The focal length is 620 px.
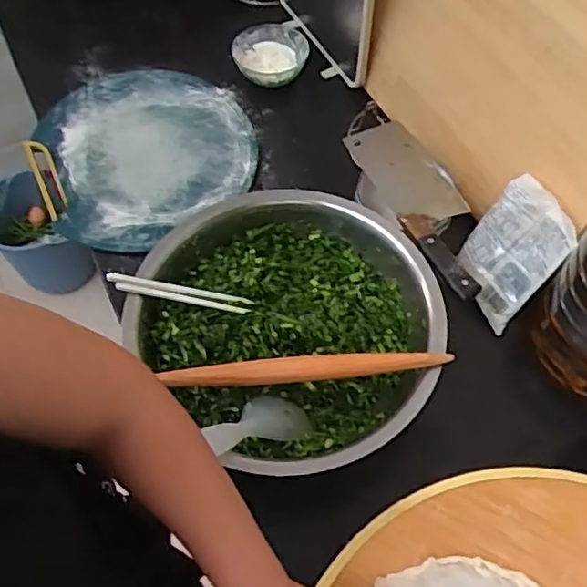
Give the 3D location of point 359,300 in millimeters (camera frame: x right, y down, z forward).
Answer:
(79, 8, 736)

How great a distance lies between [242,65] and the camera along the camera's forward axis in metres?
0.957

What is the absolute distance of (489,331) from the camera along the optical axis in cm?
77.3

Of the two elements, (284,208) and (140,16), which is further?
(140,16)

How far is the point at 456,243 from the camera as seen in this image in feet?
2.602

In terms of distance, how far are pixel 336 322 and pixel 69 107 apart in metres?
0.560

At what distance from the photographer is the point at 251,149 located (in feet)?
2.985

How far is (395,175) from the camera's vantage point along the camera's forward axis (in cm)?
78.0

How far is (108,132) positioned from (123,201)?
141 mm

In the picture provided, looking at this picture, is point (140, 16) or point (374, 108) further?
point (140, 16)

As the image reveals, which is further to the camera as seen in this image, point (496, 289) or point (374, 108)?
point (374, 108)

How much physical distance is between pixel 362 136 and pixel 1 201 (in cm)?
102.3

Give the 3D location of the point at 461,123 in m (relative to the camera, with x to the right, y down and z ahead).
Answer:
(0.239, -0.242, 0.876)

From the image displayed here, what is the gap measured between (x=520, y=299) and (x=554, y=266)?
5.8cm

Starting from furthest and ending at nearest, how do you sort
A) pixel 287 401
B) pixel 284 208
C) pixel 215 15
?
pixel 215 15 → pixel 284 208 → pixel 287 401

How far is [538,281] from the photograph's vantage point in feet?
2.332

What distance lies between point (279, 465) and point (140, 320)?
0.234m

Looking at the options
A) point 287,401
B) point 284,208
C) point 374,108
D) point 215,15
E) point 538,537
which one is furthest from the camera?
point 215,15

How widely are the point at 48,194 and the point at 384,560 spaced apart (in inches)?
25.75

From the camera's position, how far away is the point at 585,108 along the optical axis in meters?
0.649

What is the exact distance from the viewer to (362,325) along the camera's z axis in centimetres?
72.4

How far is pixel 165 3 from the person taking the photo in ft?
3.634

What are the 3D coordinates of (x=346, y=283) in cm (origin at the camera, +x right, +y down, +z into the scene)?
(6.5, -1.3, 74.7)
